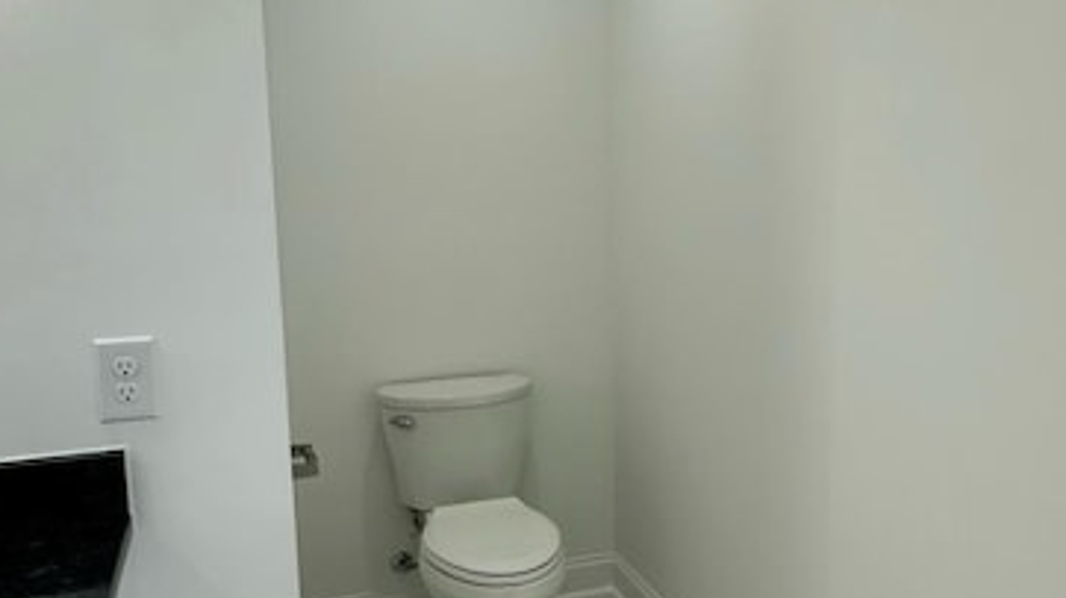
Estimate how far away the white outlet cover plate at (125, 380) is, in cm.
148.5
